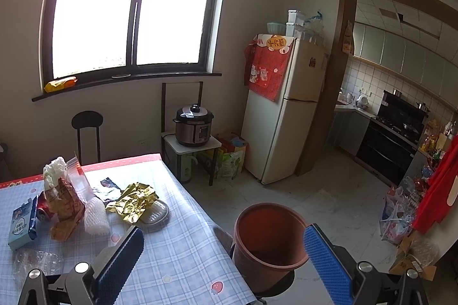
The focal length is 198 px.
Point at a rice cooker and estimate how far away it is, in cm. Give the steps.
Position in the image: (195, 124)
Edges: (188, 146), (196, 103)
Span in pixels = √((196 − 188)² + (146 − 103)²) = 44 px
Physical span ≈ 32.1 cm
Distance from the camera = focal length × physical span ÷ span in pixels = 198 × 32.1 ÷ 44 = 144.5 cm
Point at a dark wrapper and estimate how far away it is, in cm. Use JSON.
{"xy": [109, 188], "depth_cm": 55.0}
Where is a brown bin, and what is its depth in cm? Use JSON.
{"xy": [268, 245], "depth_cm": 70.2}
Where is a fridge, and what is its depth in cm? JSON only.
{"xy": [283, 123], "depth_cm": 151.7}
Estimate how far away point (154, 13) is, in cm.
113.3
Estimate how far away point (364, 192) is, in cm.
201.0
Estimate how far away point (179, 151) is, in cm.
140.4
